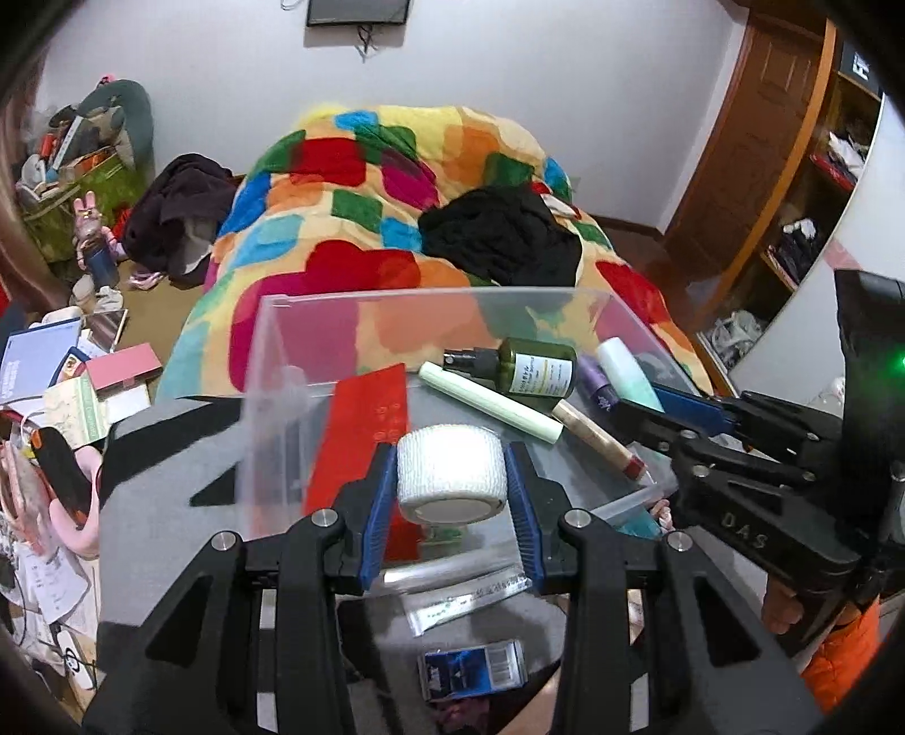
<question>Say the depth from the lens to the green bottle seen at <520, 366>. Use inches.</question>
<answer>9.1 in</answer>
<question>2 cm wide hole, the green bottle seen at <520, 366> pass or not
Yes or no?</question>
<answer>No</answer>
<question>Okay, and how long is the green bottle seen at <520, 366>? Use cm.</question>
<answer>9.5 cm</answer>
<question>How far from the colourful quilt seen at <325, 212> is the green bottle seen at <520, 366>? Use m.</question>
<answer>0.472 m</answer>
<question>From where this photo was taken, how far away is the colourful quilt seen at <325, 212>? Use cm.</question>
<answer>52.5 cm</answer>
